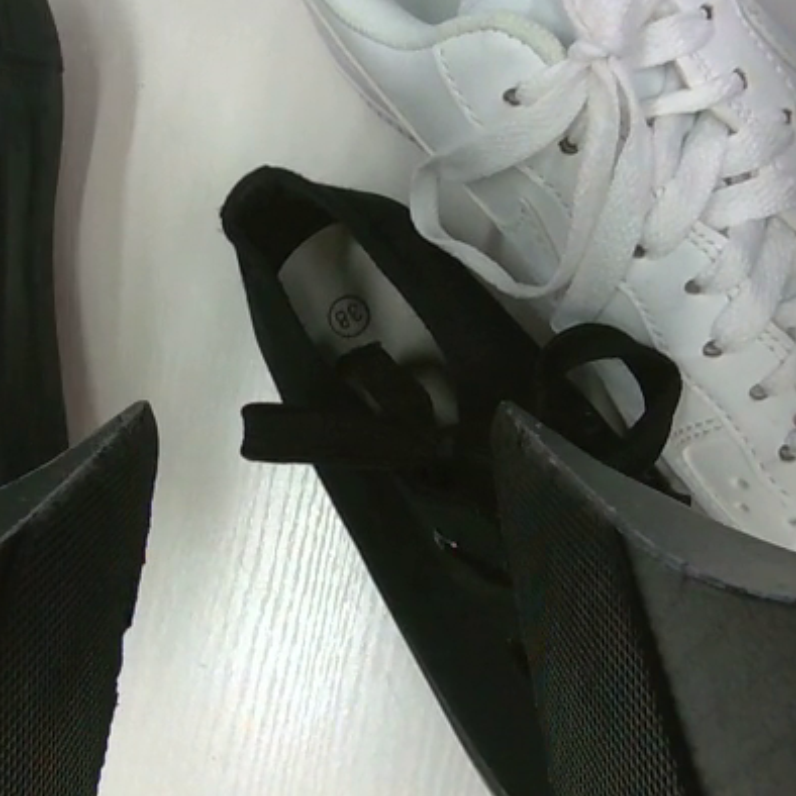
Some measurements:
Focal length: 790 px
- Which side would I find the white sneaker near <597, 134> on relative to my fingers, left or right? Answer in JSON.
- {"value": "right"}
